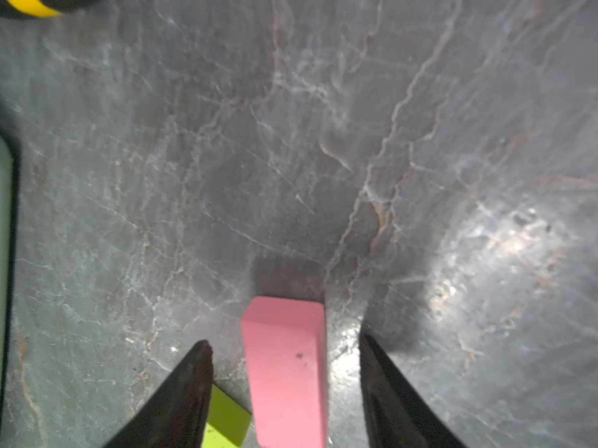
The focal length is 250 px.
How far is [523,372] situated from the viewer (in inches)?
3.47

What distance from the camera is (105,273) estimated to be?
0.125m

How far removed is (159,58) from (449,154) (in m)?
0.101

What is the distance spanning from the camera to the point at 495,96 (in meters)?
0.068

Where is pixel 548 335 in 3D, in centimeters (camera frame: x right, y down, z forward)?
(7.7, 3.2, 8.3)

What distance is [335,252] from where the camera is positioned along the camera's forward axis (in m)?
0.092

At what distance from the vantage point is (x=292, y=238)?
0.094 metres

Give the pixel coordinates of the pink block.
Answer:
(285, 369)

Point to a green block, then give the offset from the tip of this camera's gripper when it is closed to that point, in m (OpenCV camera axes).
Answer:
[228, 422], offset (-0.029, 0.039, 0.022)

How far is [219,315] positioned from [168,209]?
0.050 meters

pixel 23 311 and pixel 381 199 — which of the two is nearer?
pixel 381 199

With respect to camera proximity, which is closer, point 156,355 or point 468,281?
point 468,281

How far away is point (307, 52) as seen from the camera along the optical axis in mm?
75

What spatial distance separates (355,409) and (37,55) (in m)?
0.193

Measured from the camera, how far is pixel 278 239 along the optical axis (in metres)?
0.095

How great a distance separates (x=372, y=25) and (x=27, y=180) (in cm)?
17.0

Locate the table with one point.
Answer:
(437, 155)

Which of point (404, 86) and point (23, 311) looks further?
point (23, 311)

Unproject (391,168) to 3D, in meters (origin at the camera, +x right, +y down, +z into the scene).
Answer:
(0.028, -0.016, 0.079)

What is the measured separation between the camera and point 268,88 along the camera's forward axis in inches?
3.16
